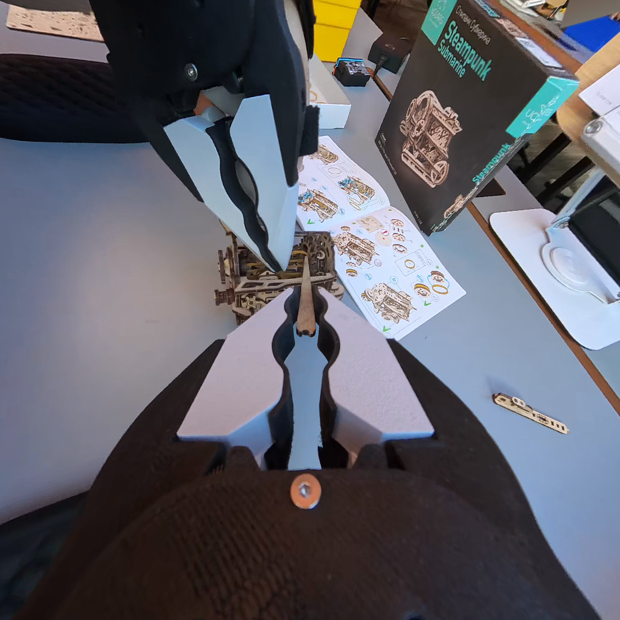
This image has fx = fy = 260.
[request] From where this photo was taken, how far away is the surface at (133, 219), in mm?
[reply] ~255 millimeters
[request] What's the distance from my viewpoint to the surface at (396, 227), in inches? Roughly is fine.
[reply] ~13 inches
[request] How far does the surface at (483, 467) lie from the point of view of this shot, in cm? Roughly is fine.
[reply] ~6 centimeters
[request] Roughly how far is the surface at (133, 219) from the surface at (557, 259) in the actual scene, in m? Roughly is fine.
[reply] ~0.54 meters
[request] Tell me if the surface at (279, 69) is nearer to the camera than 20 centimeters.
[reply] Yes
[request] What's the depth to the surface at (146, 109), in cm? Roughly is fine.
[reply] ~13 centimeters
